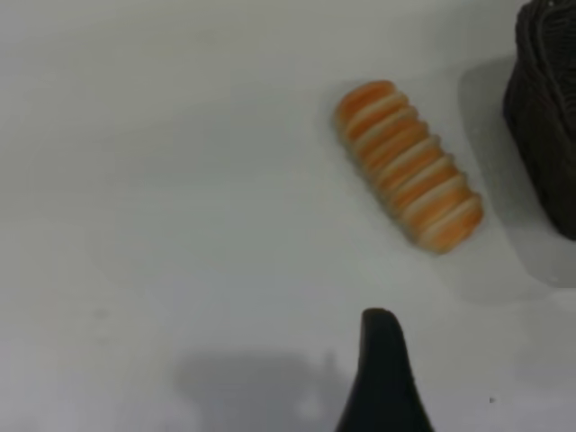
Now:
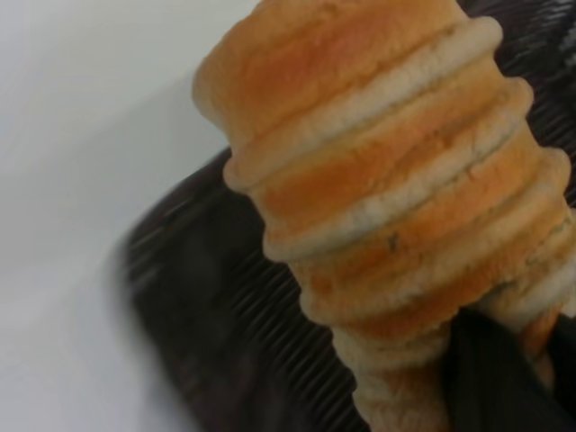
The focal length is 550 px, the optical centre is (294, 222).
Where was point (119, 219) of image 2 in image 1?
[449, 58]
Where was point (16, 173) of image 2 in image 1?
[399, 14]
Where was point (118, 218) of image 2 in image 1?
[448, 58]
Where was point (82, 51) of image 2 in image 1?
out of view
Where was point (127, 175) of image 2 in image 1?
[461, 36]
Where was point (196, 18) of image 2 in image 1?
out of view
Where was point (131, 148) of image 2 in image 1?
[468, 23]
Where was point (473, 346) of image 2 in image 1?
on the gripper
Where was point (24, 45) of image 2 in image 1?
out of view
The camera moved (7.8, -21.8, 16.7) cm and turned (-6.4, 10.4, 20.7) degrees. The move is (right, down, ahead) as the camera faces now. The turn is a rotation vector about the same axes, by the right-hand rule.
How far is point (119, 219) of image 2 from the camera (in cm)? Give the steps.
Same point in image 1: (449, 58)
Lens distortion: small
With the camera's turn undone = (449, 58) rotated by (6.4, -10.4, -20.7) degrees = (272, -33)
Disparity in y = -33 − 219 = -252 px
Pixels from centre = -33 − 222 = -255 px
Depth = (focal length × move down − pixels from centre × move ahead) / disparity = (550 × (-21.8) − (-255) × 16.7) / (-252) = (-11990 − (-4258.5)) / (-252) = -7731.5 / (-252) = 30.7 cm
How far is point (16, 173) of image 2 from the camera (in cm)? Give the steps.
Same point in image 1: (399, 14)
Lens distortion: small
With the camera's turn undone = (399, 14) rotated by (6.4, -10.4, -20.7) degrees = (208, -64)
Disparity in y = -64 − 173 = -237 px
Pixels from centre = -64 − 222 = -286 px
Depth = (focal length × move down − pixels from centre × move ahead) / disparity = (550 × (-21.8) − (-286) × 16.7) / (-237) = (-11990 − (-4776.2)) / (-237) = -7213.8 / (-237) = 30.4 cm
